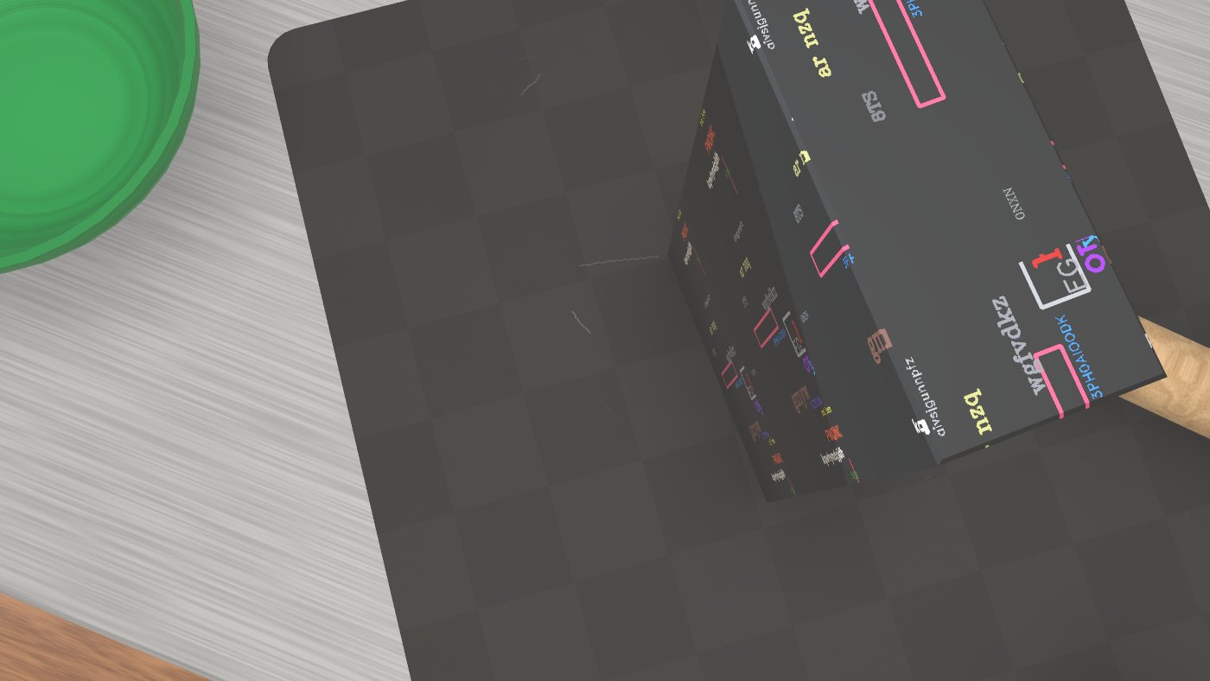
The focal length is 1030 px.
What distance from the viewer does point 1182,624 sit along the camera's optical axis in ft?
1.040

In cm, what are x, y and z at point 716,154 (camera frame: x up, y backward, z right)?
(4.1, -22.4, 2.4)

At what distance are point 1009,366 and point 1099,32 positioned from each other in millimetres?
247

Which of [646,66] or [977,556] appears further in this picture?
[646,66]

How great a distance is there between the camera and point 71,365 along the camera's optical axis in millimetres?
332

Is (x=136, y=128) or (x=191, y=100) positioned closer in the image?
(x=191, y=100)

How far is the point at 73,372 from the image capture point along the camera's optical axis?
1.086ft

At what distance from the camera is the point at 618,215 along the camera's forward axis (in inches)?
13.44

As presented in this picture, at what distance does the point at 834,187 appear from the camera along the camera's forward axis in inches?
6.56

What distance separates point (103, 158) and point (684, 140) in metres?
0.194

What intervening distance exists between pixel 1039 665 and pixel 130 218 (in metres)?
0.324

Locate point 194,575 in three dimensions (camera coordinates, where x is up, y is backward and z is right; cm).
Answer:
(-7.3, -31.9, -12.8)

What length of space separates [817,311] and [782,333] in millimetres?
32

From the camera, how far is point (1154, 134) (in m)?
0.348

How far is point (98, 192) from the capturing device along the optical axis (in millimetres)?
337

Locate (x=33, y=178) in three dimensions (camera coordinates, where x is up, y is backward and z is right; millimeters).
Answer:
(54, -339, -189)

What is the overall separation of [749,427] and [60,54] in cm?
26.2

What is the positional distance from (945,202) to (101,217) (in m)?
0.240

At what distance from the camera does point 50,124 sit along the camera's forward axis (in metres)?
0.343

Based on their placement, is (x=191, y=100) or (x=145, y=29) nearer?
(x=191, y=100)

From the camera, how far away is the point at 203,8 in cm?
35.5
